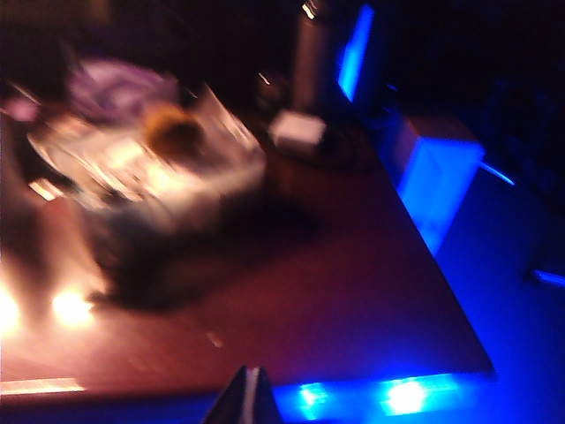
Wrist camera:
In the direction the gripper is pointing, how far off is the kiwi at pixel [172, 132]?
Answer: The kiwi at pixel [172, 132]: 39.4 centimeters.
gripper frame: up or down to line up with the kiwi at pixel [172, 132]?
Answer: The gripper should go down.
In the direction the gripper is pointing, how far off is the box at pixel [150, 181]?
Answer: The box at pixel [150, 181]: 36.3 centimeters.
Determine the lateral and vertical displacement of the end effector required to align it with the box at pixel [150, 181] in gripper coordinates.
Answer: You'd move 15.8 centimeters left and 11.6 centimeters down.
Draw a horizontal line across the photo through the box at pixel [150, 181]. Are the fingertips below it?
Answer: Yes.
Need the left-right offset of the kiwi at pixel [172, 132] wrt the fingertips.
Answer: Should be 13.3 centimeters left.
